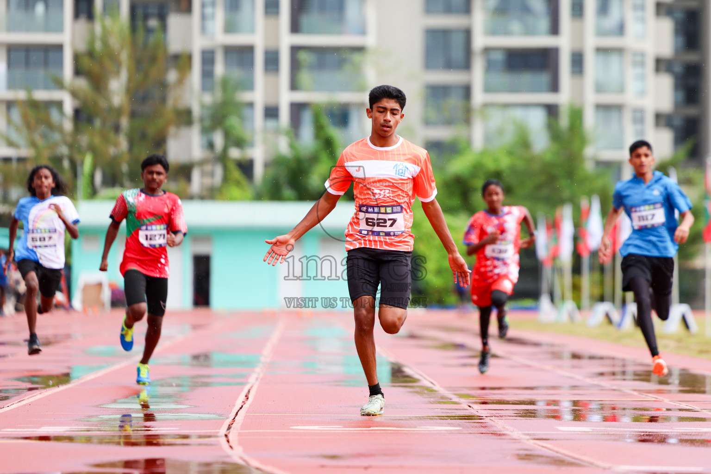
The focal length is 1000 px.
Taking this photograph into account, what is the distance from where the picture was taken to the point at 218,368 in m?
10.6

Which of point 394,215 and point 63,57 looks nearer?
point 394,215

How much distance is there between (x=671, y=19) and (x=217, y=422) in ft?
183

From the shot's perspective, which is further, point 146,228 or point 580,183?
point 580,183

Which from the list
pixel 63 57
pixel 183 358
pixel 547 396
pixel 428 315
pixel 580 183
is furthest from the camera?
pixel 63 57

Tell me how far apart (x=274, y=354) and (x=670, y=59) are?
165 feet

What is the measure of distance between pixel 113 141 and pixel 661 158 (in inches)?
1125

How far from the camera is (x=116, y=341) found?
619 inches

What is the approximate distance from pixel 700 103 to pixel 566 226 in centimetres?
3131

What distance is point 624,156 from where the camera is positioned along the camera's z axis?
55.2m

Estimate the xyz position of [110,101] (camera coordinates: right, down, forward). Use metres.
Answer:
(-13.36, -7.41, 54.56)

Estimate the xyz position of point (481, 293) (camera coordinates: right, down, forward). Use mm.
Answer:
(1316, 589, 10484)

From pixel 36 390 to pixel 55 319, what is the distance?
768 inches

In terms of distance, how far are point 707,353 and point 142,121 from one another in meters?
44.4

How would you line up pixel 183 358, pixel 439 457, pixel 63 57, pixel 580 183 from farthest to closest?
pixel 63 57, pixel 580 183, pixel 183 358, pixel 439 457

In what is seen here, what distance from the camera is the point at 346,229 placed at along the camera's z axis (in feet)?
22.5

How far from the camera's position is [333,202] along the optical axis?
7.18 m

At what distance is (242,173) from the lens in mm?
57562

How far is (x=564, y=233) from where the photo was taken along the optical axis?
99.5 feet

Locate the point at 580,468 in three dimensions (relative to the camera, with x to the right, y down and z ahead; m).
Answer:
(1.05, 1.08, 4.68)

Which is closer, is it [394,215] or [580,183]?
[394,215]

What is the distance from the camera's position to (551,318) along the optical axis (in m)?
28.3

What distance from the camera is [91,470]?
14.9 ft
